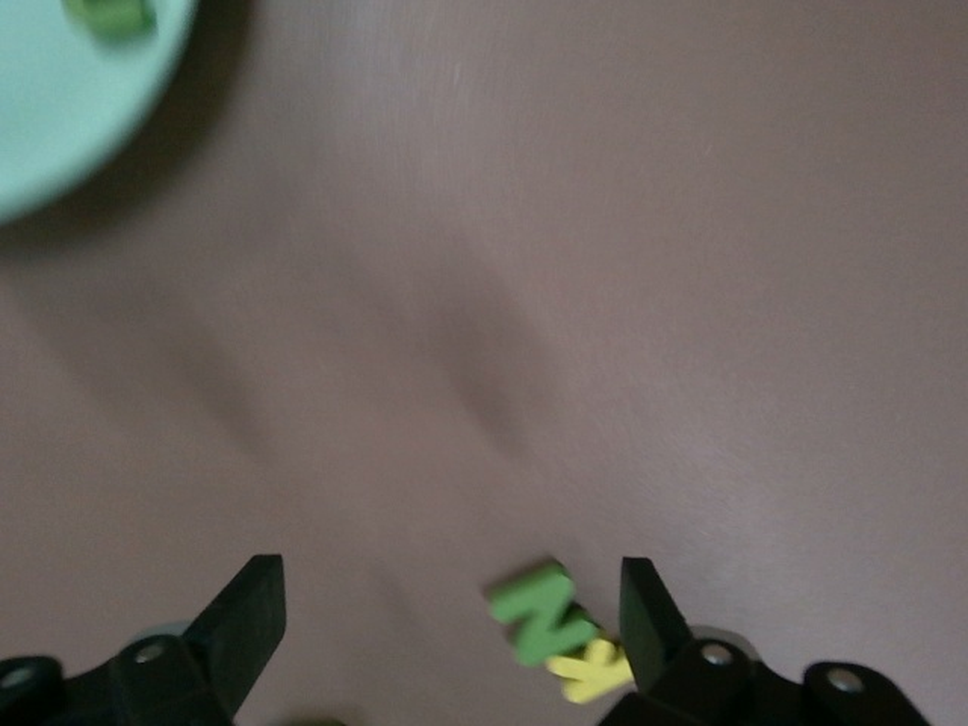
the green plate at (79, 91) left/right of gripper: Left.
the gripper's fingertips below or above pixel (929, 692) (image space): Above.
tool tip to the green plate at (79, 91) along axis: 3.5 centimeters.
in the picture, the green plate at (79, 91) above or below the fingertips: Above.
